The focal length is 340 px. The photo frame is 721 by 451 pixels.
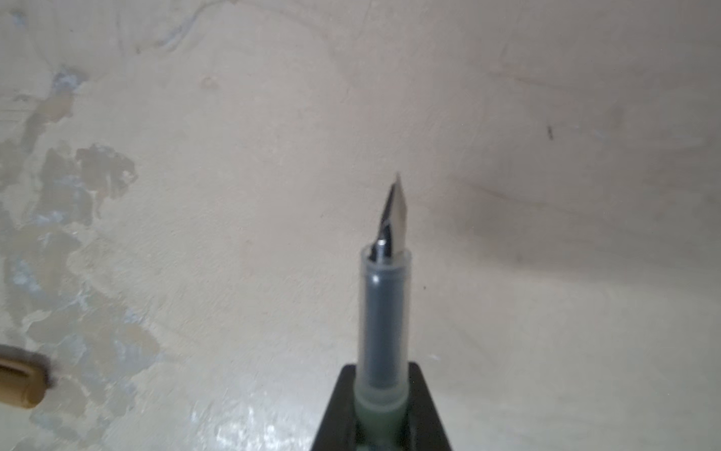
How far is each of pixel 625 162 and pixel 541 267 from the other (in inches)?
1.94

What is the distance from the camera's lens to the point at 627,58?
0.120 m

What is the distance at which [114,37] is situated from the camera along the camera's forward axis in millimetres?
175

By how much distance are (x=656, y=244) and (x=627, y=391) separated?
54 mm

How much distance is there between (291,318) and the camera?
6.39 inches

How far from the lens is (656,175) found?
0.122 meters

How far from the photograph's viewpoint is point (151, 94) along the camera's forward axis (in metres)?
0.172

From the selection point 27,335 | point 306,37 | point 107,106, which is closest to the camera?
point 306,37

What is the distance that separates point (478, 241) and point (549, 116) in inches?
2.14

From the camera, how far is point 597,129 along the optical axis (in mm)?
125

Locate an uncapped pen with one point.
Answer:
(383, 314)

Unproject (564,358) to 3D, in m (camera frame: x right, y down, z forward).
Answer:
(0.081, 0.049, 0.135)

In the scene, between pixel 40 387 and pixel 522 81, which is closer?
pixel 522 81

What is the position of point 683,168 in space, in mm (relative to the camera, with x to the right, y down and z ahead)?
(120, -20, 119)

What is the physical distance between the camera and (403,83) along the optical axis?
0.141m

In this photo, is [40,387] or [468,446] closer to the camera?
[468,446]

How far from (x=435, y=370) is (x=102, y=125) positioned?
19.8cm

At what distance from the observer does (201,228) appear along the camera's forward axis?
0.558 ft
